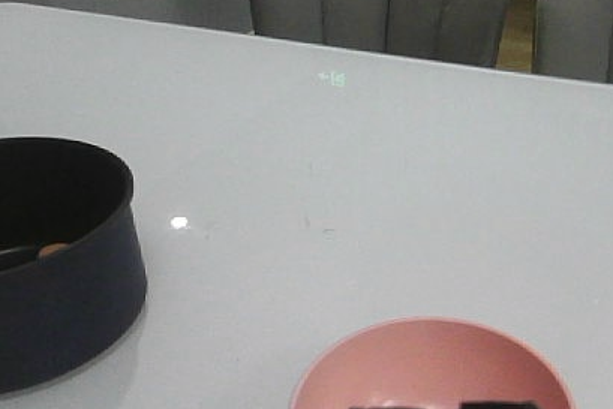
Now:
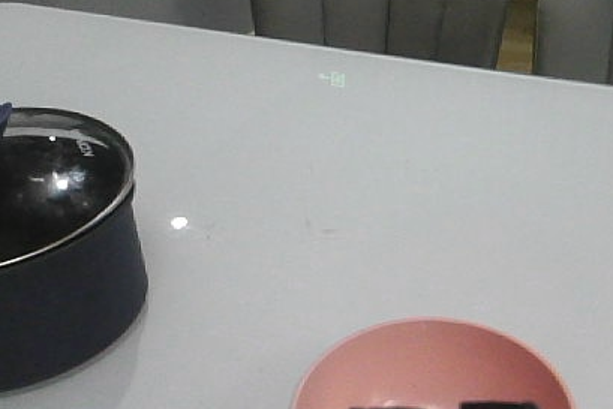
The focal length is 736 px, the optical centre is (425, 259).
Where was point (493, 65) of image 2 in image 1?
[493, 64]
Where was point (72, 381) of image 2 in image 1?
[71, 382]
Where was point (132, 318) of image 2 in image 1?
[132, 319]
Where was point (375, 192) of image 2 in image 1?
[374, 192]
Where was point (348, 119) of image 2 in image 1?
[347, 118]
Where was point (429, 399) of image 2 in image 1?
[429, 399]
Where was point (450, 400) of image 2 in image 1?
[450, 400]
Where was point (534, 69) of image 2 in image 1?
[534, 68]
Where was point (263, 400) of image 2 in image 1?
[262, 401]
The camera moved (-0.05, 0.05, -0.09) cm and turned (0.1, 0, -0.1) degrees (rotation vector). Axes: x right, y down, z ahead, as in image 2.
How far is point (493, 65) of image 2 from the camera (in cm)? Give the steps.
In image 1: (493, 64)
Lens distortion: small
With the camera's turn undone = (493, 64) rotated by (-0.1, 0, 0.1) degrees = (493, 65)
Parallax in x = 493 - 493 = 0 px, too small to triangulate
Estimated depth: about 125.0 cm
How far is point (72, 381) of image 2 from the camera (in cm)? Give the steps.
In image 1: (71, 382)
Lens distortion: small
With the camera's turn undone = (71, 382) rotated by (-0.1, 0, 0.1) degrees = (71, 383)
Parallax in y = 383 - 381 = 2 px, too small to triangulate
Estimated depth: about 43.7 cm
